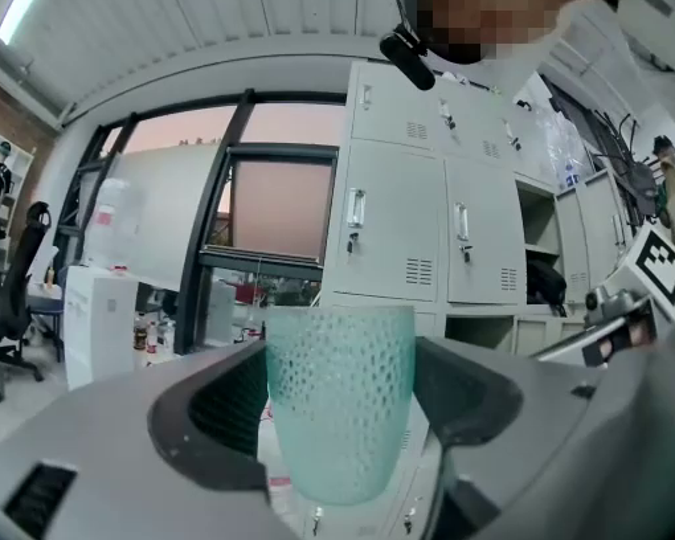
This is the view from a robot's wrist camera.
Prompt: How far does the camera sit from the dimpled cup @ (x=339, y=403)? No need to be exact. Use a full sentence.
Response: The distance from the camera to the dimpled cup @ (x=339, y=403) is 3 in.

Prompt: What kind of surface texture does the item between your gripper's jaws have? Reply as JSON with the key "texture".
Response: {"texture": "dimpled"}

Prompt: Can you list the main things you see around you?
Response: I can see a translucent teal cup, grey metal lockers, windows, a water dispenser and a black office chair.

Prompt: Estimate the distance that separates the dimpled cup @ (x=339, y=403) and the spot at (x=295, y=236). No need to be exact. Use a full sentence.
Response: The vector from the dimpled cup @ (x=339, y=403) to the spot at (x=295, y=236) has a length of 51 in.

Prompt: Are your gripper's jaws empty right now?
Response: No, they aren't empty.

